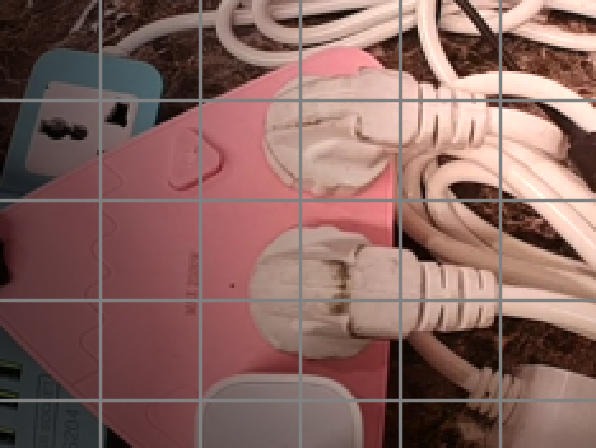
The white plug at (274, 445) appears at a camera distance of 74 mm.
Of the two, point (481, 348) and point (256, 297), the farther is point (481, 348).
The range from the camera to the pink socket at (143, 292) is 119 mm.
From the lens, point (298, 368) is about 118 mm away.
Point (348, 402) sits 77 mm from the camera.
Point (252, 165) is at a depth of 131 mm.
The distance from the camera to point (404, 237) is 159 mm.
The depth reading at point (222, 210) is 127 mm.
